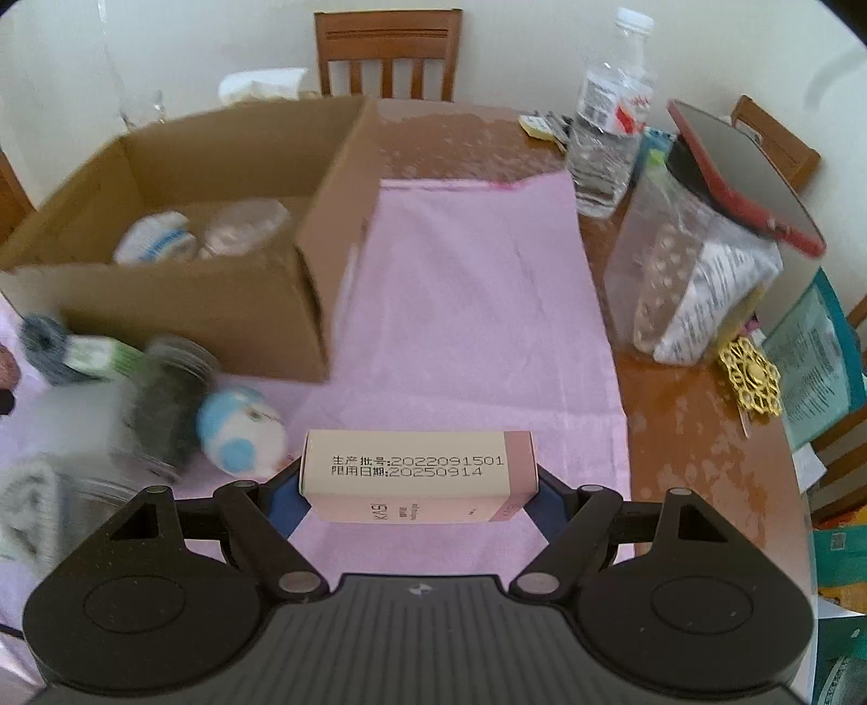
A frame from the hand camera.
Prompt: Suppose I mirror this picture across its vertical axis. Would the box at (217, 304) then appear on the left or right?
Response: right

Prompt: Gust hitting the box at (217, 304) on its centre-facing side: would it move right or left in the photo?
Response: left

